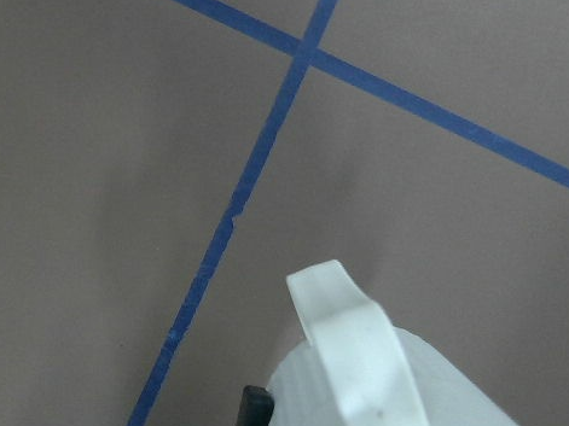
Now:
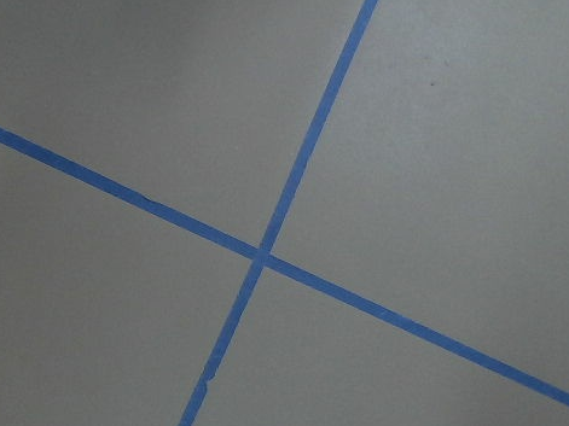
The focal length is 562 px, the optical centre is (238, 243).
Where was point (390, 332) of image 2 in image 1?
[479, 158]
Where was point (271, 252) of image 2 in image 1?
[318, 46]
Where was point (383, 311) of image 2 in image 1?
[471, 130]
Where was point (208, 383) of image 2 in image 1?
[235, 219]
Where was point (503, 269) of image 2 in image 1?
out of view
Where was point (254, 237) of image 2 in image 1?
[296, 24]
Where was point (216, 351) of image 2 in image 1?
[245, 179]
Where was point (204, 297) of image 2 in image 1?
[229, 108]
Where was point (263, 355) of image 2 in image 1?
[307, 185]
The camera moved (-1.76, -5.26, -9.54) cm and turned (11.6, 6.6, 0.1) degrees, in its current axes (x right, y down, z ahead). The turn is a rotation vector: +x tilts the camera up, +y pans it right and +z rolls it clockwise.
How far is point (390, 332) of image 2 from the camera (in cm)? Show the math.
Same point in image 1: (479, 158)
Lens distortion: small
Without the rotation = (479, 158) rotated by (-11.6, -6.6, -0.1) degrees = (404, 273)
Parallax in y = 273 - 332 = -59 px
Pixels from centre = 273 - 243 = 30 px
Depth = (focal length * move down - pixels from centre * move ahead) / parallax = (562 * (-5.26) - 30 * (-9.54)) / (-59) = (-2956.12 - (-286.2)) / (-59) = -2669.92 / (-59) = 45.3 cm
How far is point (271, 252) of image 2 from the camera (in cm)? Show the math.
Same point in image 1: (318, 46)
Lens distortion: small
Without the rotation = (318, 46) rotated by (-11.6, -6.6, -0.1) degrees = (250, 168)
Parallax in y = 168 - 252 = -84 px
Pixels from centre = 168 - 243 = -75 px
Depth = (focal length * move down - pixels from centre * move ahead) / parallax = (562 * (-5.26) - (-75) * (-9.54)) / (-84) = (-2956.12 - 715.5) / (-84) = -3671.62 / (-84) = 43.7 cm
